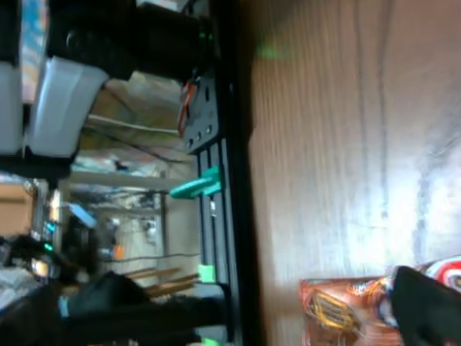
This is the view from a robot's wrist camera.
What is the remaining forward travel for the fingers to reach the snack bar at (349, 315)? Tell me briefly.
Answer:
7.5 centimetres forward.
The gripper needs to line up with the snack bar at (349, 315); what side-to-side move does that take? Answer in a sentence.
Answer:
It comes to 7.8 centimetres to the right.
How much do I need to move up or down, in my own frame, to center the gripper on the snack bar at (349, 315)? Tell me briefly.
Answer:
Estimate: 8.1 centimetres down.
